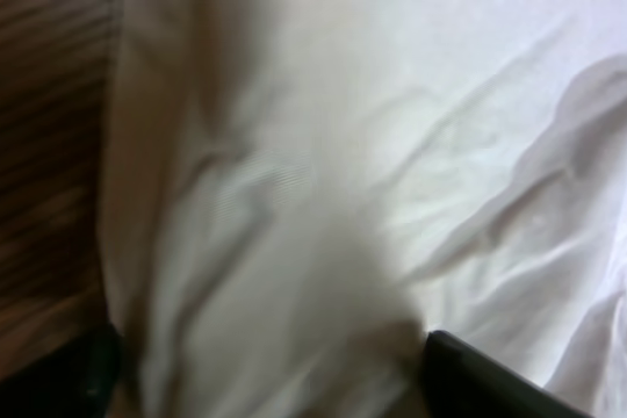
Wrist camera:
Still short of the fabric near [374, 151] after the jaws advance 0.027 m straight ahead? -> yes
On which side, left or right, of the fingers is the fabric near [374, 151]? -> right
